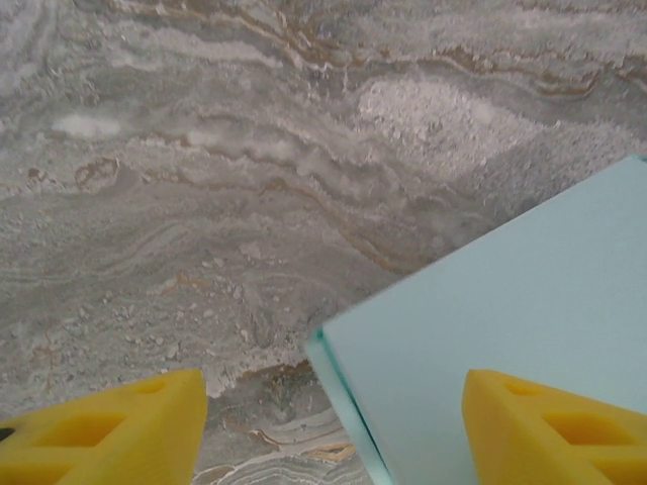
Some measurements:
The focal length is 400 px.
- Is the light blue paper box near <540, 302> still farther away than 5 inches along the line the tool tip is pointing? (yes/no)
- no
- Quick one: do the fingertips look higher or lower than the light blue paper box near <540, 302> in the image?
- lower
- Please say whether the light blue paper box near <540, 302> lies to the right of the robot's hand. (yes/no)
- yes
